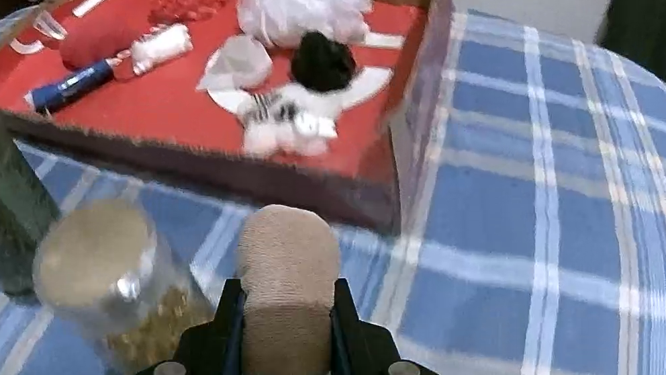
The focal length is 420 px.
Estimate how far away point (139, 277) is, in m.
0.10
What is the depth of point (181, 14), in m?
0.37
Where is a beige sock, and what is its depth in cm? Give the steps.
Pixel: (287, 251)
Opposite edges: (246, 294), (333, 294)
Size in the image = 333 - 246 = 87 px
Actual size ≈ 2.2 cm
Depth = focal length · actual size / size in the image = 420 · 2.2 / 87 = 10.6 cm
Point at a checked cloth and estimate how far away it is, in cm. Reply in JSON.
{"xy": [560, 260], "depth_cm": 15.5}
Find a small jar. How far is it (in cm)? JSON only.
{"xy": [105, 272], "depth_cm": 9.7}
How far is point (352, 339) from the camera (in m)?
0.09
